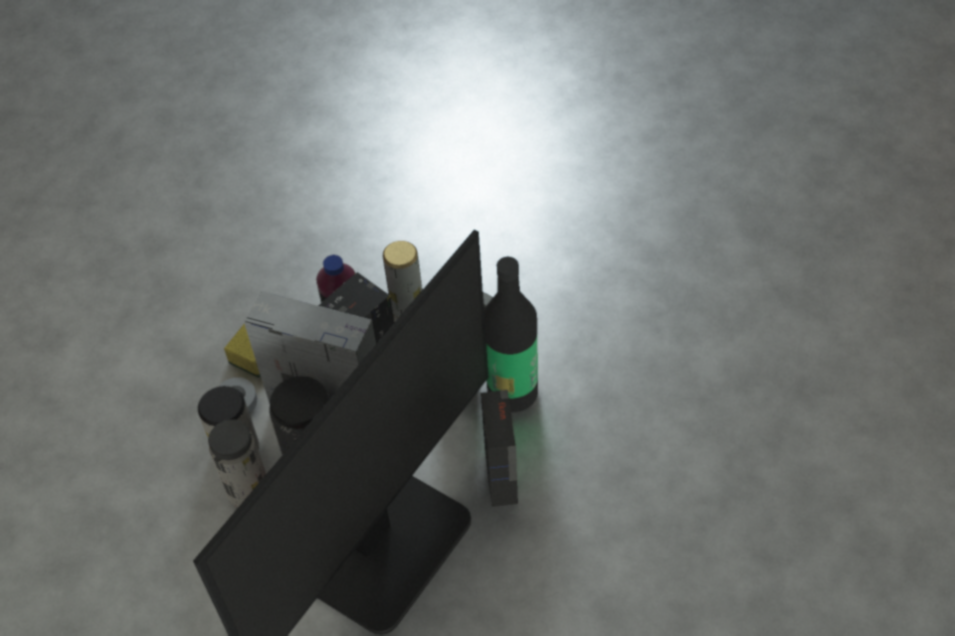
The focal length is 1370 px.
Query: How far is the spot at (235, 464) from where the picture was taken?
Result: Roughly 6.0 feet.
Query: How far is the bottle at (511, 339) from where the picture was taken?
Result: Roughly 6.1 feet.
Query: How far is the can at (402, 274) from where the picture was taken?
Result: Roughly 6.6 feet.
Query: How far is the jar at (236, 459) from where the picture was taken?
Result: Roughly 6.0 feet.
